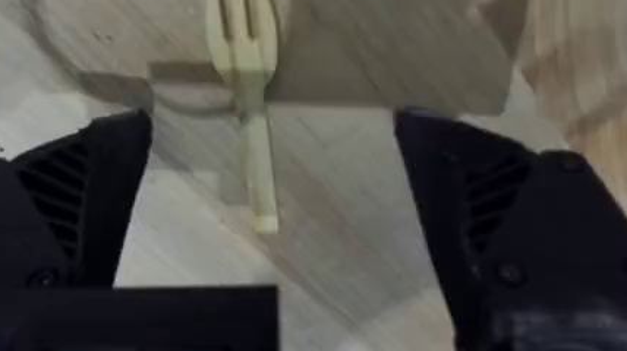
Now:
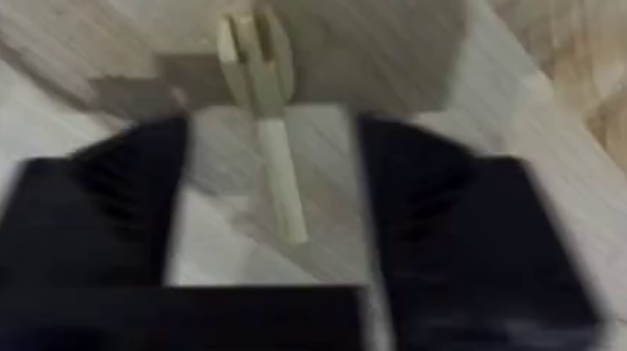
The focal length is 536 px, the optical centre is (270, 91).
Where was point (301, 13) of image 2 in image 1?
out of view
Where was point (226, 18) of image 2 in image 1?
out of view
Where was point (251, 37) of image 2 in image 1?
[238, 10]
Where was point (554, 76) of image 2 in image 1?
[536, 85]
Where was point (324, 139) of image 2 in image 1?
[304, 126]
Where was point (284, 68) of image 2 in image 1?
[268, 45]
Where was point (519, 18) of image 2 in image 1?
[503, 19]
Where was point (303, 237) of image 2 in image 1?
[273, 227]
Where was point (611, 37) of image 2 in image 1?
[594, 49]
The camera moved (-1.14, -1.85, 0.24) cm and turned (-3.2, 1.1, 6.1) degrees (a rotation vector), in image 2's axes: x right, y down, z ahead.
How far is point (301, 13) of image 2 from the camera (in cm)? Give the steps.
Match in image 1: out of view, so can't triangulate
Depth by eye ≈ 18.0 cm
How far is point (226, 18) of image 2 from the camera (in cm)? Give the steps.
Match in image 1: out of view, so can't triangulate
Depth by eye ≈ 17.9 cm
